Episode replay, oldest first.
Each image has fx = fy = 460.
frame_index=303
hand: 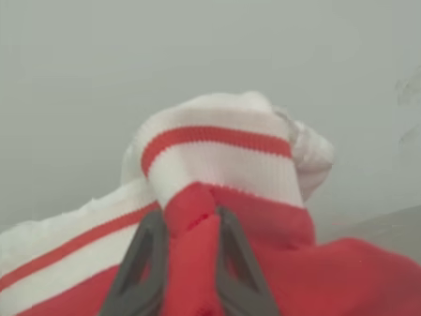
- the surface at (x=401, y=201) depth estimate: 82.0 cm
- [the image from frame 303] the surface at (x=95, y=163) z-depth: 53.3 cm
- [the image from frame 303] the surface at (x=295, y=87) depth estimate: 62.3 cm
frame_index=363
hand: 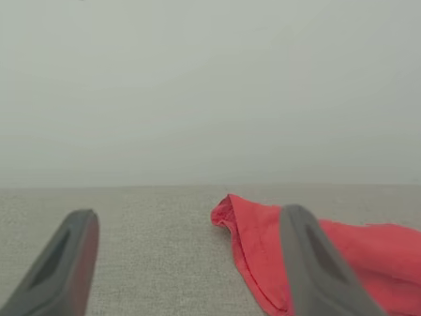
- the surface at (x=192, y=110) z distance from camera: 64.1 cm
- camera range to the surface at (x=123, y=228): 39.4 cm
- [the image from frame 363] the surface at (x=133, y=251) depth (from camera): 36.0 cm
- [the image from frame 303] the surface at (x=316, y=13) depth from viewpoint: 59.8 cm
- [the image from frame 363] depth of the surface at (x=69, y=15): 57.8 cm
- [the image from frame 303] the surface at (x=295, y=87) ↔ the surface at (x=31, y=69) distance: 33.4 cm
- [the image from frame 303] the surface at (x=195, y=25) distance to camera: 52.9 cm
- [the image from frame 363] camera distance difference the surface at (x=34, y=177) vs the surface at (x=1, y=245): 30.2 cm
